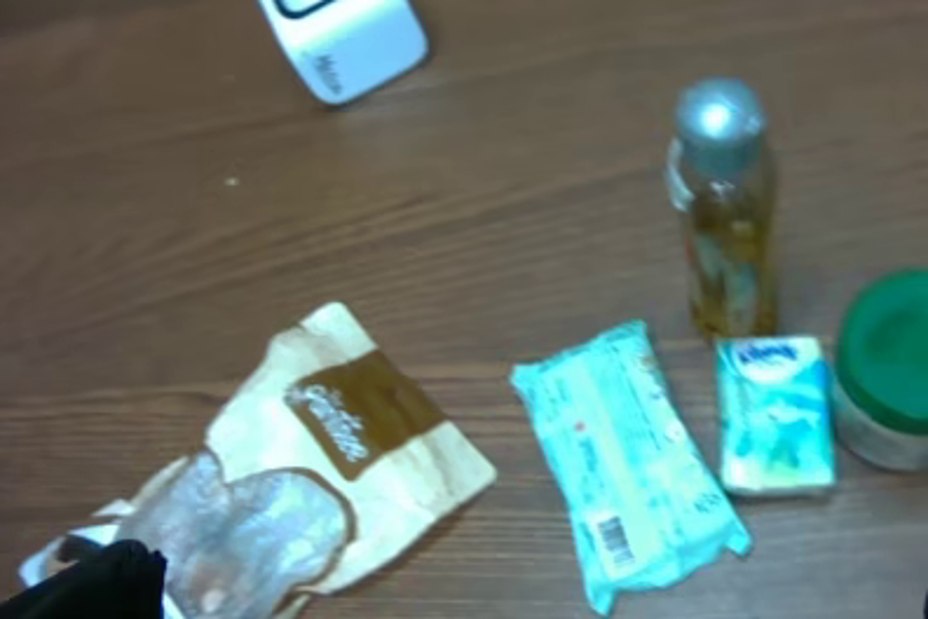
**Question:** Judging by the image, how wide do you think the bottle at pixel (x=720, y=165) is in millimetres? Digits only.
**Answer:** 39

**Question:** How far off is the green-lid jar from whoever took this picture in millimetres? Digits only.
**Answer:** 297

**Question:** Determine whether the bottle at pixel (x=720, y=165) or the small Kleenex pack at pixel (x=657, y=524) is closer to the camera.
**Answer:** bottle

